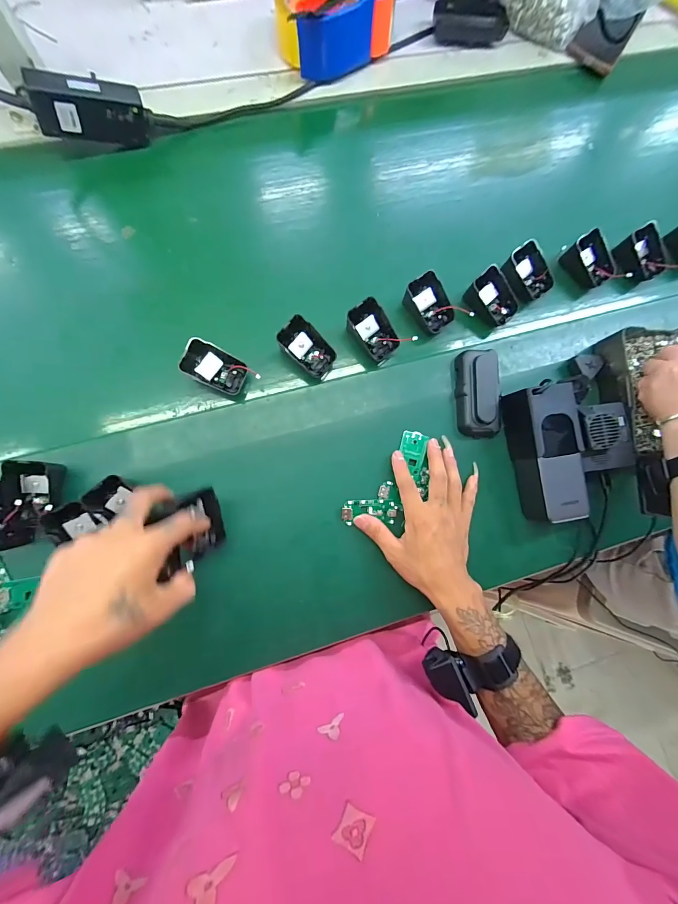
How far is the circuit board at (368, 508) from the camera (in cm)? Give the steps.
Opposite edges: (341, 511), (401, 512)
Actual size ≈ 7.1 cm
Apparent size = √((401 - 341)² + (512 - 511)²) = 60 px
Focal length ≈ 350 px
Depth = focal length × actual size / apparent size = 350 × 7.1 / 60 = 41.4 cm
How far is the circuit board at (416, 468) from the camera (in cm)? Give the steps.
Opposite edges: (423, 434), (422, 499)
Actual size ≈ 7.9 cm
Apparent size = √((423 - 422)² + (499 - 434)²) = 65 px
Depth = focal length × actual size / apparent size = 350 × 7.9 / 65 = 42.5 cm
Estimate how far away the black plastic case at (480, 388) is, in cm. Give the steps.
Opposite edges: (476, 350), (477, 438)
Actual size ≈ 10.9 cm
Apparent size = √((477 - 476)² + (438 - 350)²) = 88 px
Depth = focal length × actual size / apparent size = 350 × 10.9 / 88 = 43.4 cm
